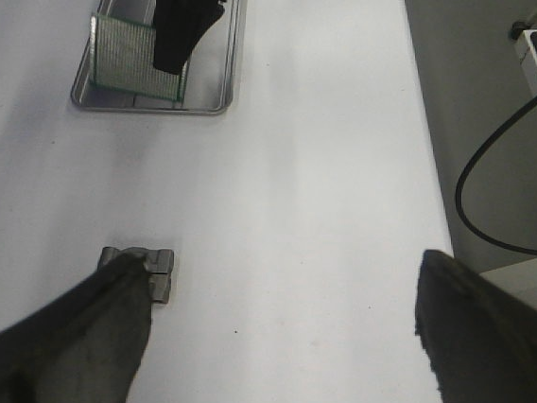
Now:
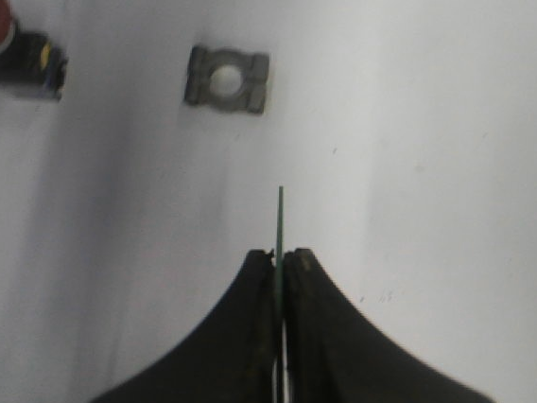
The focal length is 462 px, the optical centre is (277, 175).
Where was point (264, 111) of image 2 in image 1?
[168, 300]
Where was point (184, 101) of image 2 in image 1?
hidden
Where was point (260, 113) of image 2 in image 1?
[164, 302]
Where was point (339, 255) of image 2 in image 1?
out of view
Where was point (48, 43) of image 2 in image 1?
out of view
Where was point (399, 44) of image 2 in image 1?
[287, 231]
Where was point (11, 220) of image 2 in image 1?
out of view
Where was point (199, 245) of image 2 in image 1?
out of view
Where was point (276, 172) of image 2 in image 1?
[179, 361]
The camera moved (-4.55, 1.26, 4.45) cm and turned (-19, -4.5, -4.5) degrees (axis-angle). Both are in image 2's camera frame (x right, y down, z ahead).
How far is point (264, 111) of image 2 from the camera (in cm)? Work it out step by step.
In image 1: (168, 300)
Lens distortion: small
Corrected for the turn = (168, 300) rotated by (19, 4.5, 4.5) degrees = (205, 136)
Disparity in x = 205 - 264 = -59 px
Pixels from centre = 205 - 277 = -72 px
Depth = (focal length * move right - pixels from centre * move ahead) / disparity = (462 * (-4.55) - (-72) * 4.45) / (-59) = (-2102.1 - (-320.4)) / (-59) = -1781.7 / (-59) = 30.2 cm
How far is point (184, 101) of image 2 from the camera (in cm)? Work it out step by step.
In image 1: hidden, so can't triangulate
Depth: about 31.0 cm
